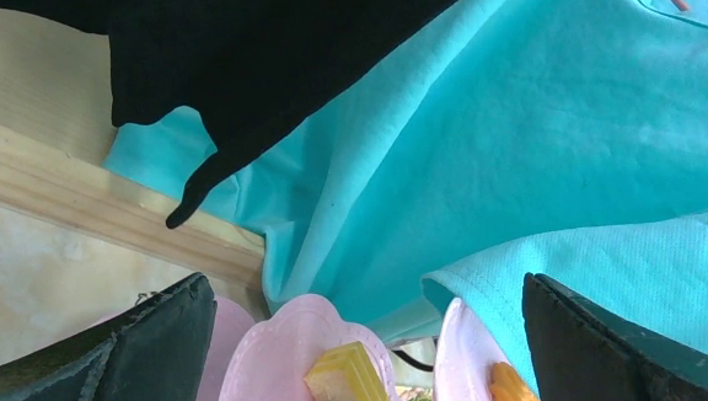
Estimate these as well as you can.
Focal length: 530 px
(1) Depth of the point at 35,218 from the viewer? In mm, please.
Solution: 325
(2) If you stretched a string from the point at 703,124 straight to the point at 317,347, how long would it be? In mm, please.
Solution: 242
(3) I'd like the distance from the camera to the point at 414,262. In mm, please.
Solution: 365
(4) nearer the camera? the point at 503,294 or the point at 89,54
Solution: point at 503,294
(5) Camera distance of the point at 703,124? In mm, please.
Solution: 254
